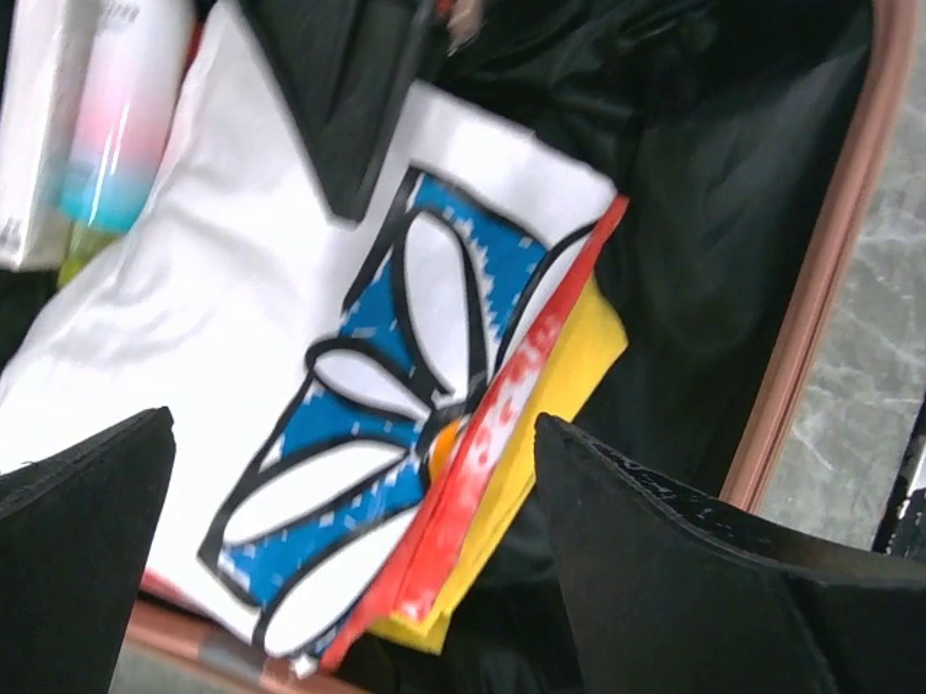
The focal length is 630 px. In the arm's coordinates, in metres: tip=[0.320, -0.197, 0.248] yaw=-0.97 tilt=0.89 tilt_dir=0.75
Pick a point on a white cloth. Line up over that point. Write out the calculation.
White cloth: at (196, 317)
Where the gripper would land: (414, 390)
Gap right in the picture: about -0.109 m
Gap up in the picture: about 0.031 m
Picture right, in the arm's axes = (cos(yaw), sin(yaw)) = (cos(-0.97), sin(-0.97)) = (0.565, -0.825)
Picture up, in the arm's axes = (-sin(yaw), cos(yaw)) = (0.825, 0.565)
Move = gap right * picture right + gap up * picture up = -0.109 * (0.565, -0.825) + 0.031 * (0.825, 0.565) = (-0.036, 0.107) m
Target = tip + move = (0.320, -0.197) + (-0.036, 0.107) = (0.284, -0.090) m
Distance to move = sqrt((-0.036)^2 + 0.107^2) = 0.113 m
Lined up before the move (within 0.02 m)? 0.113 >= 0.02, so no
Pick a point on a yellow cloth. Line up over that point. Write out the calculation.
Yellow cloth: at (592, 343)
Where the gripper would land: (414, 390)
Gap right in the picture: about 0.082 m
Gap up in the picture: about 0.022 m
Picture right, in the arm's axes = (cos(yaw), sin(yaw)) = (cos(-0.97), sin(-0.97)) = (0.565, -0.825)
Picture up, in the arm's axes = (-sin(yaw), cos(yaw)) = (0.825, 0.565)
Move = gap right * picture right + gap up * picture up = 0.082 * (0.565, -0.825) + 0.022 * (0.825, 0.565) = (0.064, -0.055) m
Target = tip + move = (0.320, -0.197) + (0.064, -0.055) = (0.384, -0.252) m
Distance to move = sqrt(0.064^2 + (-0.055)^2) = 0.084 m
Lined up before the move (within 0.02 m)? 0.084 >= 0.02, so no
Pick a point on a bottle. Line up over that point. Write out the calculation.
Bottle: at (145, 28)
Where the gripper would land: (414, 390)
Gap right in the picture: about -0.136 m
Gap up in the picture: about 0.173 m
Picture right, in the arm's axes = (cos(yaw), sin(yaw)) = (cos(-0.97), sin(-0.97)) = (0.565, -0.825)
Picture up, in the arm's axes = (-sin(yaw), cos(yaw)) = (0.825, 0.565)
Move = gap right * picture right + gap up * picture up = -0.136 * (0.565, -0.825) + 0.173 * (0.825, 0.565) = (0.066, 0.210) m
Target = tip + move = (0.320, -0.197) + (0.066, 0.210) = (0.386, 0.013) m
Distance to move = sqrt(0.066^2 + 0.210^2) = 0.220 m
Lined up before the move (within 0.02 m)? 0.220 >= 0.02, so no
